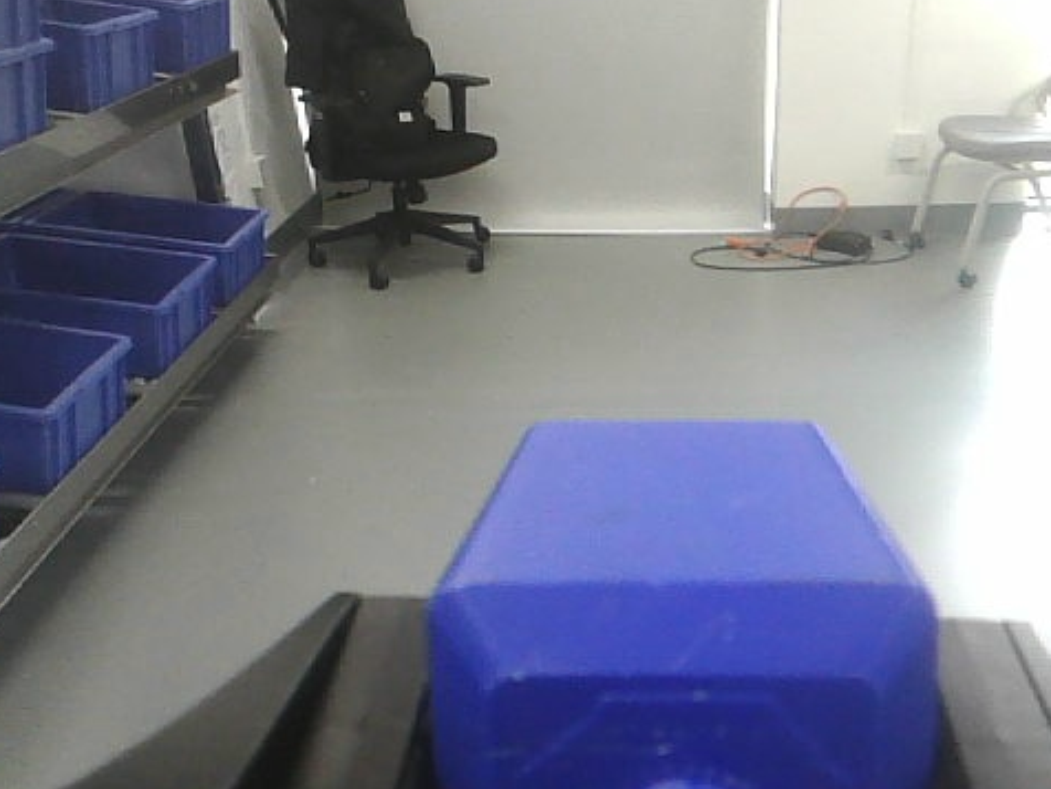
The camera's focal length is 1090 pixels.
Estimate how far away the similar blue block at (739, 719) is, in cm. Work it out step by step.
Actual size ~ 4.2 cm
Edges: (434, 723), (940, 718)
Apparent size = sqrt((940 - 434)**2 + (723 - 718)**2) = 506 px
Distance = focal length * actual size / apparent size = 1090 * 4.2 / 506 = 9.0 cm
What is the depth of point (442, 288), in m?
3.35
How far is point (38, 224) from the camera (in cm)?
246.9
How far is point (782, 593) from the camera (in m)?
0.09
